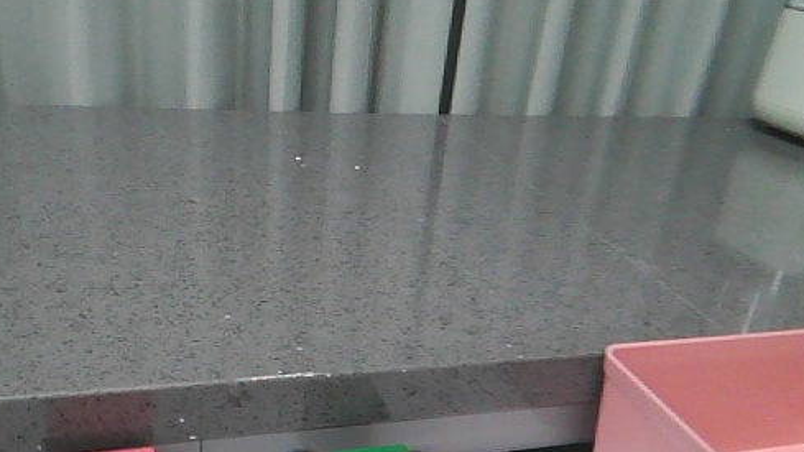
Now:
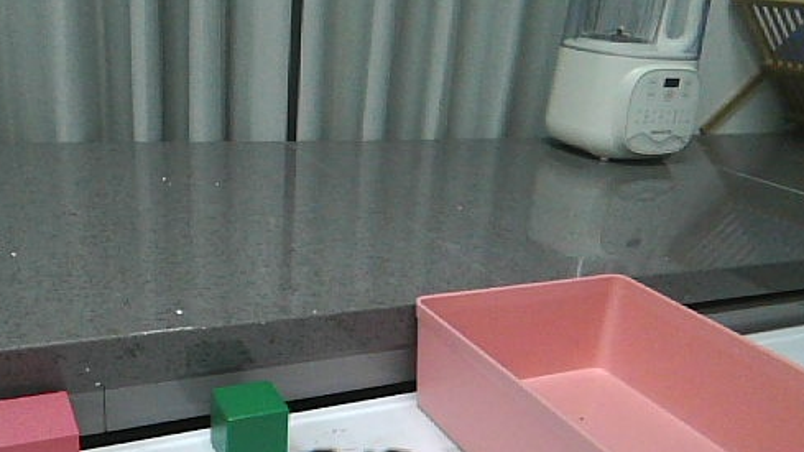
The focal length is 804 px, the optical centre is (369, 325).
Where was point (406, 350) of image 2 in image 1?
[583, 407]
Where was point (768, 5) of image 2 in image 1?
out of view
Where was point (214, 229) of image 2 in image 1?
[349, 228]
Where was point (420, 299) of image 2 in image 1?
[610, 349]
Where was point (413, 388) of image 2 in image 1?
out of view
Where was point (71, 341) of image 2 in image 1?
[162, 384]
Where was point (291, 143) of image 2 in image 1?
[444, 117]
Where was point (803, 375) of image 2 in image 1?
out of view
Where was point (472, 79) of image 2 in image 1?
[665, 45]
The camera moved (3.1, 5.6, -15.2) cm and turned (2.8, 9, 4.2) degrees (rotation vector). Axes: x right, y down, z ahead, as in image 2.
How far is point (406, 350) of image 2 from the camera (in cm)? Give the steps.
In image 1: (583, 407)
Lens distortion: small
With the camera's turn undone = (583, 407) rotated by (-2.8, -9, -4.2) degrees = (460, 433)
Parallax in y = 433 - 350 = 83 px
Pixels from centre = 433 - 325 = 108 px
Depth = (focal length × move down - pixels from centre × move ahead) / parallax = (804 × 5.6 - 108 × (-15.2)) / 83 = (4502.4 - (-1641.6)) / 83 = 6144 / 83 = 74.0 cm
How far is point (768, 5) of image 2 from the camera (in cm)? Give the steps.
In image 1: out of view, so can't triangulate
Depth by eye ≈ 155.2 cm
